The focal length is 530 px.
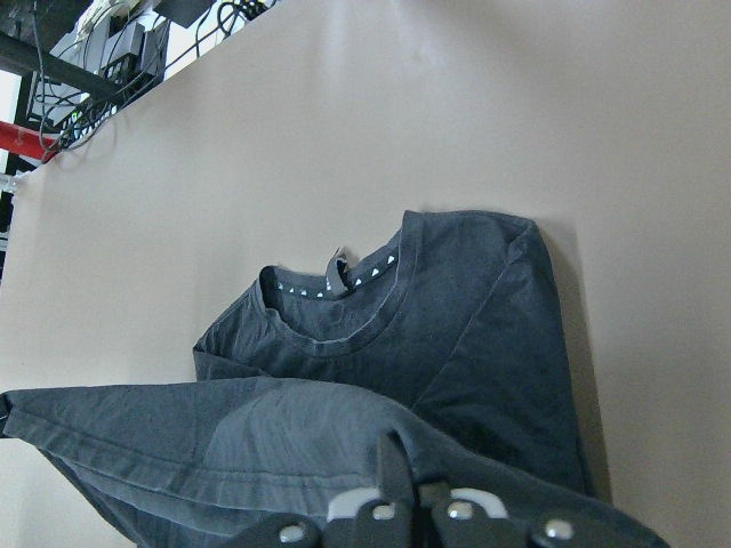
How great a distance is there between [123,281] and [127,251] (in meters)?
0.046

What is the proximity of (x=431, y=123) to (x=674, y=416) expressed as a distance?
0.283m

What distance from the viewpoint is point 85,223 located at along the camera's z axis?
0.930 m

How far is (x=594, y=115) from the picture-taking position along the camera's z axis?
0.364 m

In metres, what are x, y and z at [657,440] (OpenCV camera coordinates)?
(0.165, 0.095, 0.299)

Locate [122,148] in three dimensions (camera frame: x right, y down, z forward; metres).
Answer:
(-0.408, -0.206, 0.883)

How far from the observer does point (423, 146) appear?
0.449m

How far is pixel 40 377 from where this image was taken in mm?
909

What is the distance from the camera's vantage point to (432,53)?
0.466 metres

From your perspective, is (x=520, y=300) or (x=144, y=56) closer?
(x=520, y=300)

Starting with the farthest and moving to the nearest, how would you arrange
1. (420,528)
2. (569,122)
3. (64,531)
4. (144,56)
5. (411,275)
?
(144,56)
(64,531)
(411,275)
(569,122)
(420,528)

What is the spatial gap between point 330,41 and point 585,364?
42.2 cm

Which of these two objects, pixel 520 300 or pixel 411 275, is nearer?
pixel 520 300

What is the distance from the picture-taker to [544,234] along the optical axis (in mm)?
370

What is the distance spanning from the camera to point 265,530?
105mm

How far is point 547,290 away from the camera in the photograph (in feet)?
1.141

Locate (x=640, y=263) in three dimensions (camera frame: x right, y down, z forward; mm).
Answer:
(168, -5, 326)

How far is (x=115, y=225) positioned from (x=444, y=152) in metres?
0.626

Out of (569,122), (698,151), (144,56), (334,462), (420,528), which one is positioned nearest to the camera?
(420,528)

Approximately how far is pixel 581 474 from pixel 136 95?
0.918 meters

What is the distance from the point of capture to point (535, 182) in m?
0.379

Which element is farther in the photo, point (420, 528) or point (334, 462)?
point (334, 462)

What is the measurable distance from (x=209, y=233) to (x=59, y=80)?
49.0 centimetres
